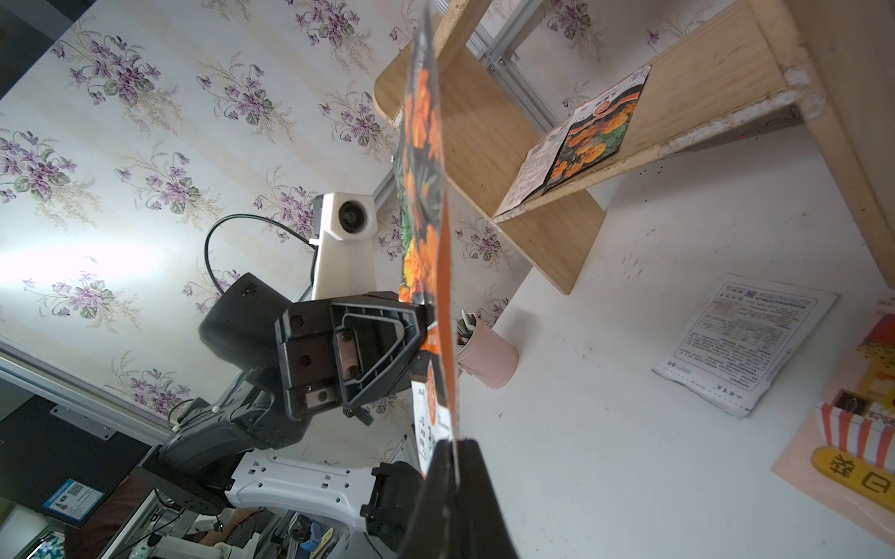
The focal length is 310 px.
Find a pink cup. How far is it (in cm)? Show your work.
Position in the image: (486, 357)
Edges: (476, 377), (502, 338)
Size in pixels = sqrt((502 - 476)**2 + (377 - 338)**2) = 47 px
Actual size ~ 8.4 cm
Depth = focal length * actual size / size in pixels = 310 * 8.4 / 47 = 55.4 cm
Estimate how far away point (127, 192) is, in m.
0.572
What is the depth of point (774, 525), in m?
0.247
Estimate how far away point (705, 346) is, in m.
0.361
